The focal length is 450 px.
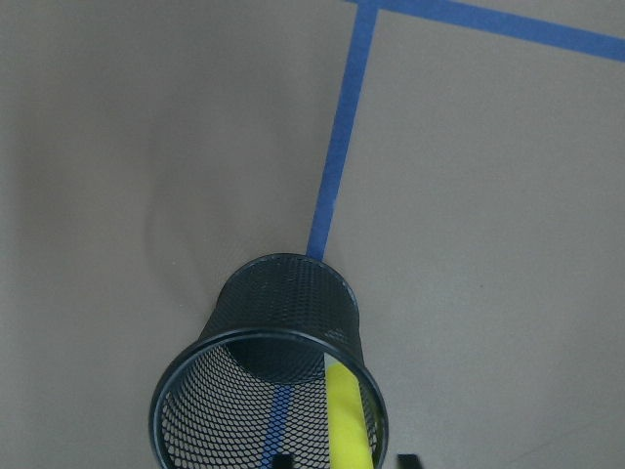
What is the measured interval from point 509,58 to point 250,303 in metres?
0.171

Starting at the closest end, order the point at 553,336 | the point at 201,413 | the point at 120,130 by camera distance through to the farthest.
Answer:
the point at 201,413 < the point at 120,130 < the point at 553,336

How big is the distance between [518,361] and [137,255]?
0.227m

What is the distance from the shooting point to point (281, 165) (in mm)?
238

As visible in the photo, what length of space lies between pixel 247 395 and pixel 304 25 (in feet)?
0.641

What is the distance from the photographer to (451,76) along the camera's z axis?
224 mm

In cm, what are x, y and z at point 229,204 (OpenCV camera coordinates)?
(-4.5, -1.7, 24.4)

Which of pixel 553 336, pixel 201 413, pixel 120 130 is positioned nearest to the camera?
pixel 201 413

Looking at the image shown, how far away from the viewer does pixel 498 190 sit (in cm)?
23.8

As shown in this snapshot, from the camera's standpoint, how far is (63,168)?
9.48 inches

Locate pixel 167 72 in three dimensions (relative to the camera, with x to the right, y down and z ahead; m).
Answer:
(-0.073, -0.082, 0.227)

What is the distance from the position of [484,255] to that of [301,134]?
11.9cm

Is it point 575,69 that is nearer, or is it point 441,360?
point 575,69

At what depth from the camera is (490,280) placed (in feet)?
0.827

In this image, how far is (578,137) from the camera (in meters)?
0.230

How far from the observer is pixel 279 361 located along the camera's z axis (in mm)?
263

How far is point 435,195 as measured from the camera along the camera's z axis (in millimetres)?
240

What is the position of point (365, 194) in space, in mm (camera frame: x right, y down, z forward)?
(28, -22, 241)

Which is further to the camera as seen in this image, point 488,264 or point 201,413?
point 488,264

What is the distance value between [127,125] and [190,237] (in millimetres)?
67

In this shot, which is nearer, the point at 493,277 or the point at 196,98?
the point at 196,98

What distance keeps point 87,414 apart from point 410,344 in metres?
0.204

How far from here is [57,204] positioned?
0.246 metres
